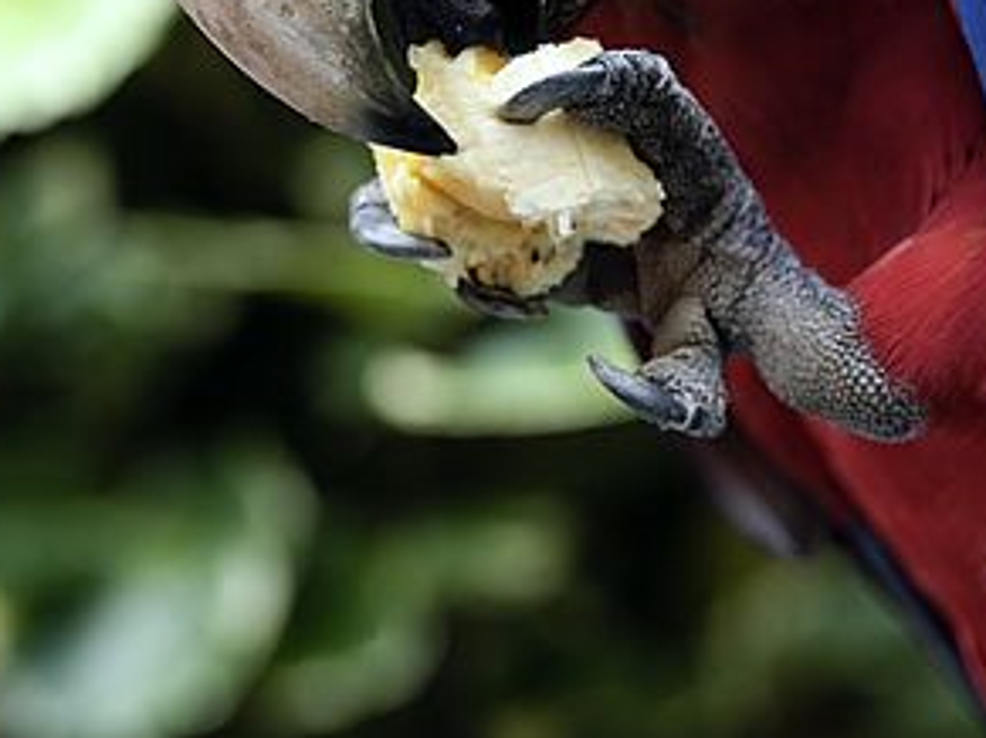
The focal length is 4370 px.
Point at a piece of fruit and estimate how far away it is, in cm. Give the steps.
Position in the image: (513, 174)
Endpoints: (418, 99), (635, 242)
Span in the image = √((635 − 418)² + (242 − 99)²) = 260 px
Real span ≈ 3.4 cm
Depth = focal length × real span ÷ span in the image = 4370 × 3.4 ÷ 260 = 57.1 cm
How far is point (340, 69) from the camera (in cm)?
56.6
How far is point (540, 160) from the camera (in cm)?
56.9
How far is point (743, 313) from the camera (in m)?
0.582
